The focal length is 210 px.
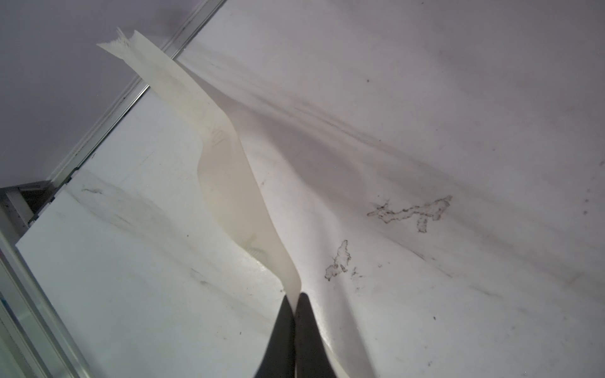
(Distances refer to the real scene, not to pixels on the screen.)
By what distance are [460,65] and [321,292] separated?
153 mm

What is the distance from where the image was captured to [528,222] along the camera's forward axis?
4.66 inches

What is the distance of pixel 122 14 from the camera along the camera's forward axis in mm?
144

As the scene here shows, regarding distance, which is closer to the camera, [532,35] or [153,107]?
[532,35]

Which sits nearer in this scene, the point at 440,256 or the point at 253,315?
the point at 440,256

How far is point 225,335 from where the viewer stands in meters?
0.16

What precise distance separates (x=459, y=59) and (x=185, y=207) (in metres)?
0.20

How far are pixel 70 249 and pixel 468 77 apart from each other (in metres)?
0.32

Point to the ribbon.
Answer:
[229,183]

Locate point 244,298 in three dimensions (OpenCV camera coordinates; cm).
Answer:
(-3.9, 7.6, 15.5)

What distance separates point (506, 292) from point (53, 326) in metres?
0.36

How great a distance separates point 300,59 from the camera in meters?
0.14

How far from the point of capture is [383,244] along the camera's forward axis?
0.13 m

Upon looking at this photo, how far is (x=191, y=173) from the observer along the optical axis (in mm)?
156

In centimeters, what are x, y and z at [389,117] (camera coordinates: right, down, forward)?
(5.6, -3.9, 12.8)

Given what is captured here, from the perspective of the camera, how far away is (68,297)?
18.7cm

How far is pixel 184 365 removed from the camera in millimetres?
169
